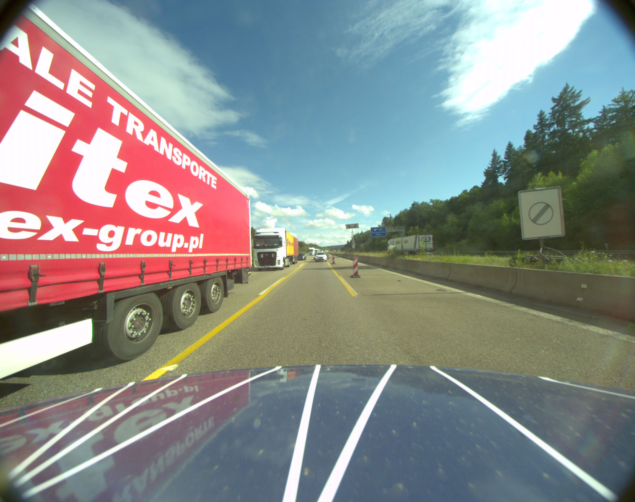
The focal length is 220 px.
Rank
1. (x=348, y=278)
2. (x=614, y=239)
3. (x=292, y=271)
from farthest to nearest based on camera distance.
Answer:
1. (x=614, y=239)
2. (x=292, y=271)
3. (x=348, y=278)

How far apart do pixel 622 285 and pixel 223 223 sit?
9.33 m

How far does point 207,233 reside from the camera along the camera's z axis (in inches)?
217

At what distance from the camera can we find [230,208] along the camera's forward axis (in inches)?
277

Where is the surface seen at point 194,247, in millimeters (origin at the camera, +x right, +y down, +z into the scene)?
(-2737, -131, 4927)

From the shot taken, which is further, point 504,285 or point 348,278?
point 348,278

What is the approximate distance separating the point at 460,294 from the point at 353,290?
3.80 m

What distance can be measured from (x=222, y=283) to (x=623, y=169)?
1357 inches

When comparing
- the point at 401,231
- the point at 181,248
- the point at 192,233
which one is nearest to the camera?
the point at 181,248

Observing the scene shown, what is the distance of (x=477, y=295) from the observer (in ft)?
24.7

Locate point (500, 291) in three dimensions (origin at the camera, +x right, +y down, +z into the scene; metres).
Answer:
(6.12, 1.27, 7.52)

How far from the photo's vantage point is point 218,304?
6.27m

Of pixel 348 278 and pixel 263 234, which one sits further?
pixel 263 234

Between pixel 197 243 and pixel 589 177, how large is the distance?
111 feet

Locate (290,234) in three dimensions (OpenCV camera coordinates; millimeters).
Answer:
(-3257, -2185, 25337)

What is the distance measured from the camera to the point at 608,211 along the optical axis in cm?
1971

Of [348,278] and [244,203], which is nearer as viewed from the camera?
[244,203]

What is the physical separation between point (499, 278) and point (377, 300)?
14.2ft

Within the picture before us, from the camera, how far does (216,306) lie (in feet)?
20.2

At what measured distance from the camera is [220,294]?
633 centimetres

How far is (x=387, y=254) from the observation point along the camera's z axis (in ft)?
78.9

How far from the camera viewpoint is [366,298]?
7702 millimetres

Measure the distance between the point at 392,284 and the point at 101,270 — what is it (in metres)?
9.87
